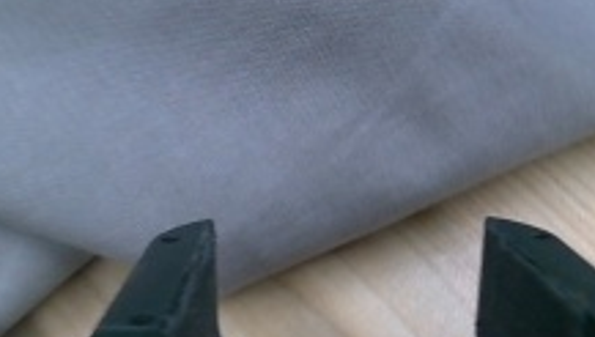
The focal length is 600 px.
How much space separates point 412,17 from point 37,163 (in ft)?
0.30

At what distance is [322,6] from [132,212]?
0.06 metres

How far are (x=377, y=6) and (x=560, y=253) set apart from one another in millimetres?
74

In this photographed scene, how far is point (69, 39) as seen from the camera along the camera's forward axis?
145 mm

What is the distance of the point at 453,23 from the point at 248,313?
83mm

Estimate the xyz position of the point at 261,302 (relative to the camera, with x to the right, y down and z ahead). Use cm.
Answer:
(-0.8, 3.2, 13.9)

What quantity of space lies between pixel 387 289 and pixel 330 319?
0.63 inches

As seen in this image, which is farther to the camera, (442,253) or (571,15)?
(571,15)

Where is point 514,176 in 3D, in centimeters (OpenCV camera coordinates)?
(5.7, 0.2, 15.7)

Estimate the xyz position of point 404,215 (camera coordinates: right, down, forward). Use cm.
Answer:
(2.6, 1.1, 14.1)

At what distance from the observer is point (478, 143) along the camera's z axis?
142 mm

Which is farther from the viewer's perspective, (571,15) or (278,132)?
(571,15)

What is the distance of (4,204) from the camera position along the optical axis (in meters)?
0.13

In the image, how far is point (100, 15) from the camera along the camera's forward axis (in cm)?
14.4

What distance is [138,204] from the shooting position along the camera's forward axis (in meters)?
0.13

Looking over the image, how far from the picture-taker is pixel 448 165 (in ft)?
0.46

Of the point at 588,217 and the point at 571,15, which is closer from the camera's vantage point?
the point at 588,217

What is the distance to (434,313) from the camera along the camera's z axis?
13.9cm

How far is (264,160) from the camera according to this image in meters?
0.14

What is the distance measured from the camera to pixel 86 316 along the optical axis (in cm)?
13.1

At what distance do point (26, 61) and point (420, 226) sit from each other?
104 millimetres
